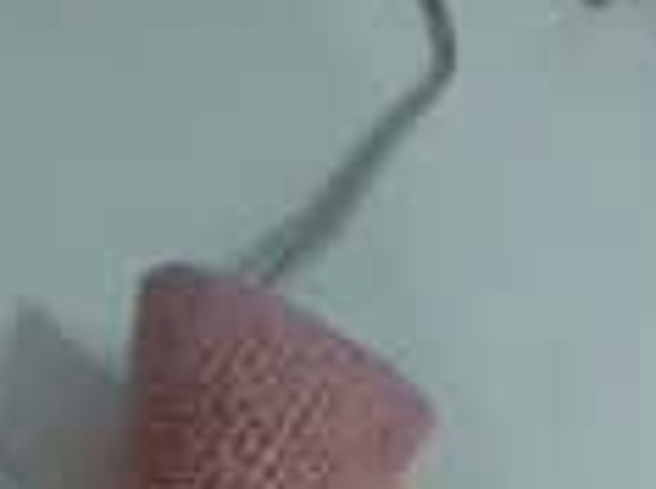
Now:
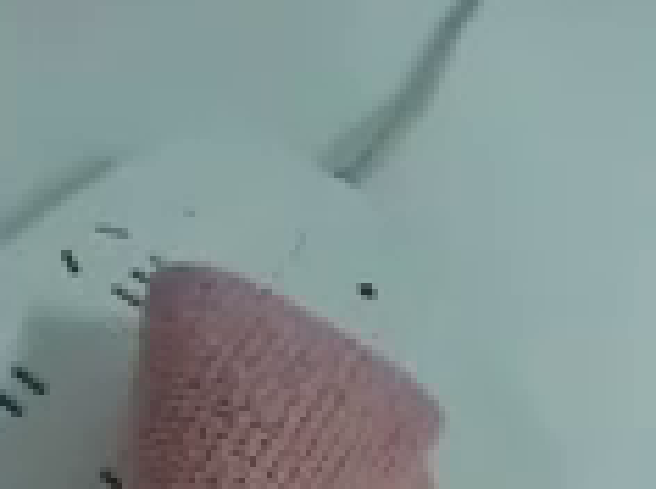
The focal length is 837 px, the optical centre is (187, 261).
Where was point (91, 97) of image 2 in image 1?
out of view
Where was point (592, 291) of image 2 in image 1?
out of view
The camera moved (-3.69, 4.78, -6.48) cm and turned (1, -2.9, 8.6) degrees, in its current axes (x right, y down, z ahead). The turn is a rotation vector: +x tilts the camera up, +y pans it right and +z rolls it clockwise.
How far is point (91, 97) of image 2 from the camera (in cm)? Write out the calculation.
In image 1: out of view, so can't triangulate
Depth ~ 27.3 cm
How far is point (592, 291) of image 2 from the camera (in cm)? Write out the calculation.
In image 1: out of view, so can't triangulate
Depth ~ 25.4 cm
